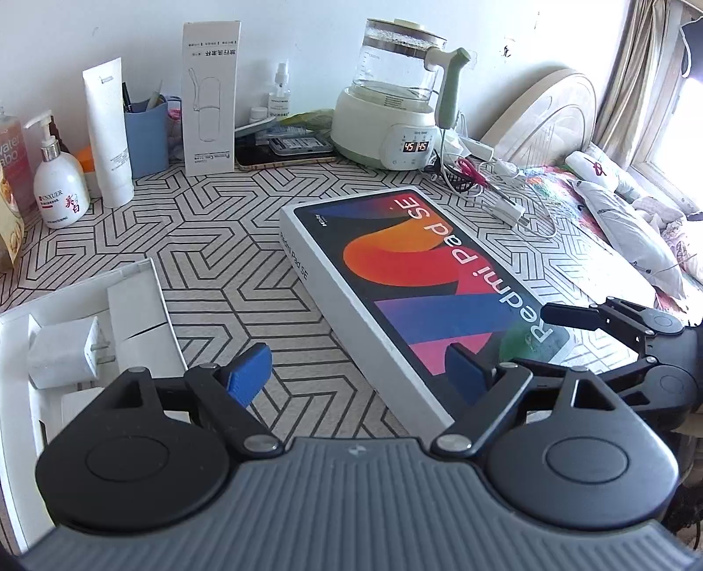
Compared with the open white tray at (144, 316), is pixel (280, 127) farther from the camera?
Yes.
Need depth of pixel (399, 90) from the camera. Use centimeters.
About 42.8 centimeters.
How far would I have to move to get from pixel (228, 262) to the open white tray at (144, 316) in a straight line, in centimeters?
About 11.1 centimeters.
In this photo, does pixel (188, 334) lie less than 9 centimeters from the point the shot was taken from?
No.
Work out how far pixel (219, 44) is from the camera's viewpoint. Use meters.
About 0.292 meters.
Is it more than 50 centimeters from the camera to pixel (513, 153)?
Yes.
